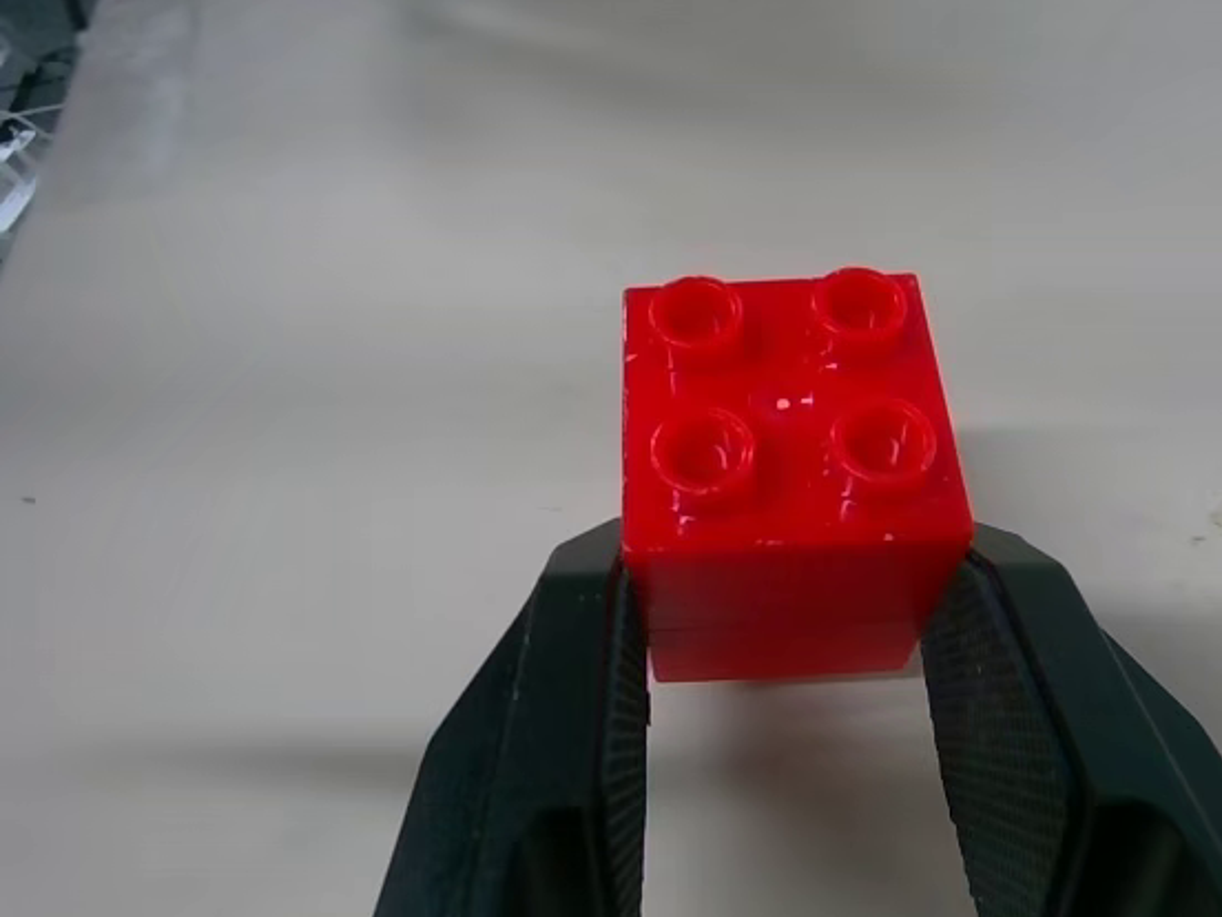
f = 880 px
- width check, the red cube vs 20 millimetres: is it wider
A: No B: Yes
- B
- What does the red cube measure lengthwise?
A: 28 millimetres B: 65 millimetres C: 43 millimetres
- C
- Depth to the red cube, please.
A: 79 millimetres B: 17 millimetres C: 37 millimetres
- A
